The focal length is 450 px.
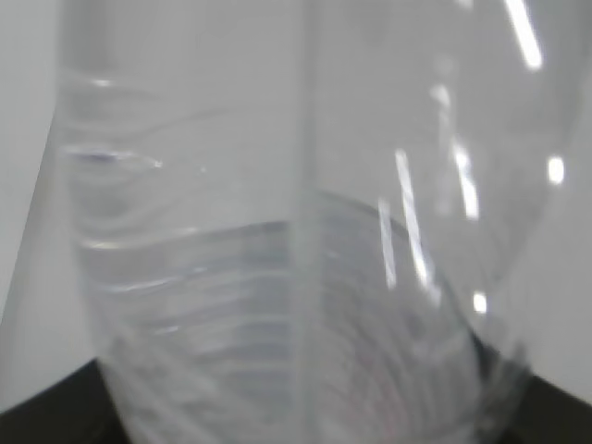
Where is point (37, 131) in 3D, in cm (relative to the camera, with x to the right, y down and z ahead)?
(-25.3, -7.1, 44.5)

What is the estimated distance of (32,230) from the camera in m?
0.412

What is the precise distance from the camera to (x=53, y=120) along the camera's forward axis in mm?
462

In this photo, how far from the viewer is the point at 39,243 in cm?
40.8

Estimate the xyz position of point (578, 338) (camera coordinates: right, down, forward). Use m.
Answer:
(0.210, 0.100, 0.343)

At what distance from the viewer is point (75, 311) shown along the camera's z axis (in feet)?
1.273

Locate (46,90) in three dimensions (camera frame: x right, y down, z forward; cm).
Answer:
(-25.2, -11.5, 45.8)

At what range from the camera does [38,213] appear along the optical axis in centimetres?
41.7

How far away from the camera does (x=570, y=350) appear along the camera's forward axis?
0.343 metres

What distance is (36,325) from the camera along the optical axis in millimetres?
386

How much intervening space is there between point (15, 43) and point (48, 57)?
4.5cm

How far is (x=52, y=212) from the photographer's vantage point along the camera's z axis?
0.419 meters

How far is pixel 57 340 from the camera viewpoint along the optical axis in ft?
1.250
